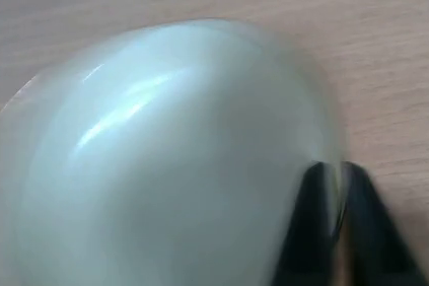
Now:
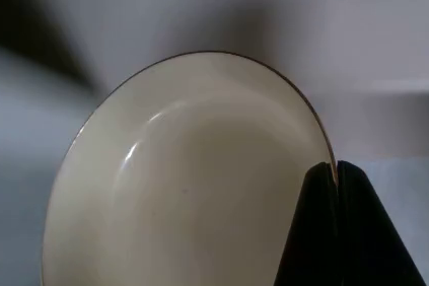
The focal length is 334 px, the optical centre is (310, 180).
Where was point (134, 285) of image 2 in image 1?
out of view
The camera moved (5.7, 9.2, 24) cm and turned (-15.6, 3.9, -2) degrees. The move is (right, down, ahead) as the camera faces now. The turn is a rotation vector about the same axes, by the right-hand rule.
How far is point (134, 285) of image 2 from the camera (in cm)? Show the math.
Same point in image 1: out of view, so can't triangulate
Depth: about 16.9 cm
